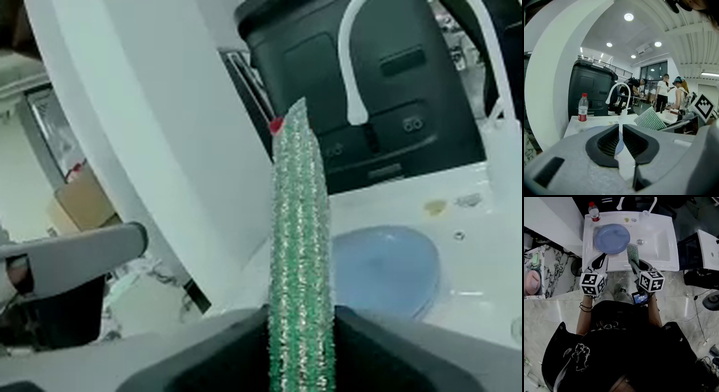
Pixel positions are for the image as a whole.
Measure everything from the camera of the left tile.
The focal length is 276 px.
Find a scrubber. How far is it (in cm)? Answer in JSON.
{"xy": [302, 286], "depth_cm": 9.4}
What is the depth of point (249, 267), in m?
0.49
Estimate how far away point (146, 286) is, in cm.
63.0
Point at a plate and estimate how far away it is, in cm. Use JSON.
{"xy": [375, 269], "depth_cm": 39.3}
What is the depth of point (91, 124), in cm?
113.8
